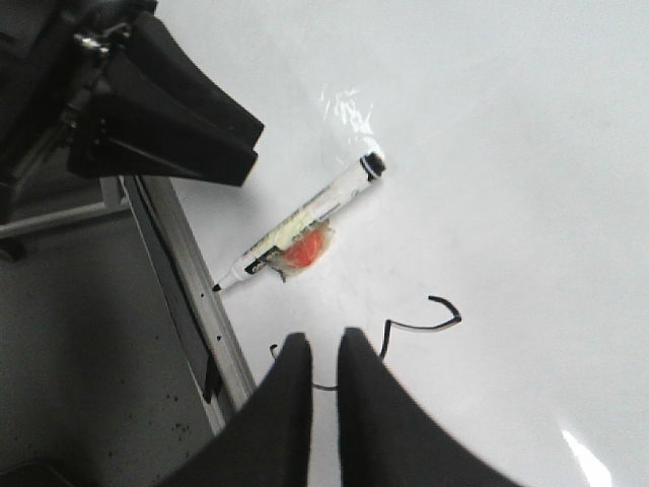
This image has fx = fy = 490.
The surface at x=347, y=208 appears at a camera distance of 12.1 in.
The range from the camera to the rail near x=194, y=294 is 13.7 in.
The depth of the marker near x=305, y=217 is 11.5 in.
